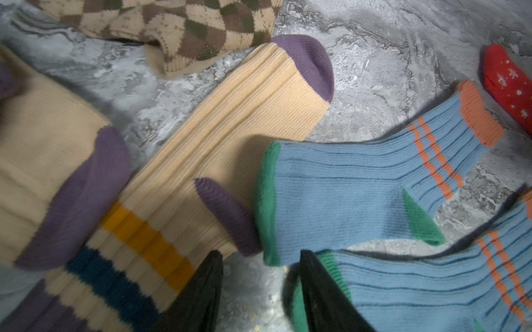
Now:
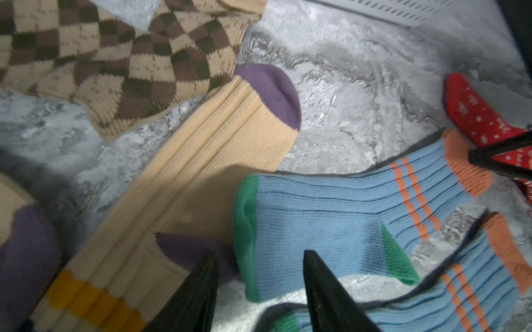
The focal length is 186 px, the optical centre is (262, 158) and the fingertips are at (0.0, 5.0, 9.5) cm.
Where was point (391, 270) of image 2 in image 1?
[415, 233]
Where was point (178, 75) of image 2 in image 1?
[228, 25]
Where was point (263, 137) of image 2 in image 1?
[295, 104]
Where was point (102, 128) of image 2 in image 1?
[165, 63]
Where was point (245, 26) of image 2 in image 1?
out of view
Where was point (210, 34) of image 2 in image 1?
out of view
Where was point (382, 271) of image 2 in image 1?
[405, 234]
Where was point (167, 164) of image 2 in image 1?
[205, 117]
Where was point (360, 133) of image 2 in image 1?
[393, 98]
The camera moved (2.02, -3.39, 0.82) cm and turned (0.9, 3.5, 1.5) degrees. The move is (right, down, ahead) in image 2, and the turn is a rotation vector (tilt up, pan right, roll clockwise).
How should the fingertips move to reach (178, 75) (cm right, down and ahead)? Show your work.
Same point in image 1: (228, 25)
Lens distortion: small
With the camera's turn undone = (228, 25) rotated by (-0.9, -3.5, -1.5) degrees = (213, 29)
Disparity in y = 29 - 75 = -46 px
Pixels from centre = 29 - 158 = -129 px
Depth = (focal length * move down - pixels from centre * move ahead) / disparity = (186 * (-3.39) - (-129) * 0.82) / (-46) = (-630.54 - (-105.78)) / (-46) = -524.76 / (-46) = 11.4 cm
Right of the camera ~ -5.2 cm
Down from the camera ~ -4.7 cm
Offset = (right, down, depth) - fingertips = (-5.2, -4.7, 11.4) - (0.0, 5.0, 9.5) = (-5.2, -9.7, 1.9) cm
Between the fingers? no
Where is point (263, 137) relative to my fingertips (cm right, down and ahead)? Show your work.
Same point in image 1: (295, 104)
Lens distortion: small, but non-square pixels can throw off triangulation
Depth by eye ~ 15.3 cm
Right of the camera = (x - centre x) * depth / focal length = (263 - 262) * 15.3 / 186 = 0.1 cm
Down from the camera = (y - centre y) * depth / focal length = (137 - 158) * 15.3 / 186 = -1.7 cm
Offset = (right, down, depth) - fingertips = (0.1, -1.7, 15.3) - (0.0, 5.0, 9.5) = (0.1, -6.7, 5.8) cm
Between the fingers? no
